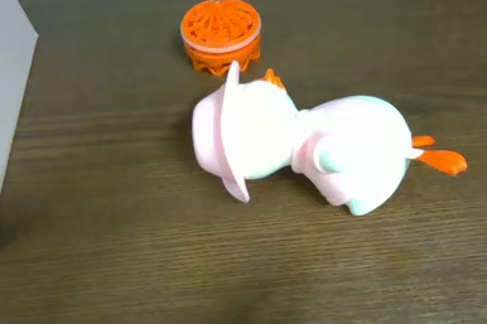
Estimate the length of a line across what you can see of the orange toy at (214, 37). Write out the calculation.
True size ≈ 4.9 cm
Endpoints: (182, 37), (260, 37)
Size in the image = 260 - 182 = 78 px
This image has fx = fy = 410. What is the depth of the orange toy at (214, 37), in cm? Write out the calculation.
Distance = focal length × true size / size in the image = 410 × 4.9 / 78 = 25.8 cm
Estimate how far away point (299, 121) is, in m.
0.19
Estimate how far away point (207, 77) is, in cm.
27.0
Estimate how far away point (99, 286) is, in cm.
19.9
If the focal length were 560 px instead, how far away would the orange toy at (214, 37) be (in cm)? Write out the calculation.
Distance = focal length × true size / size in the image = 560 × 4.9 / 78 = 35.2 cm
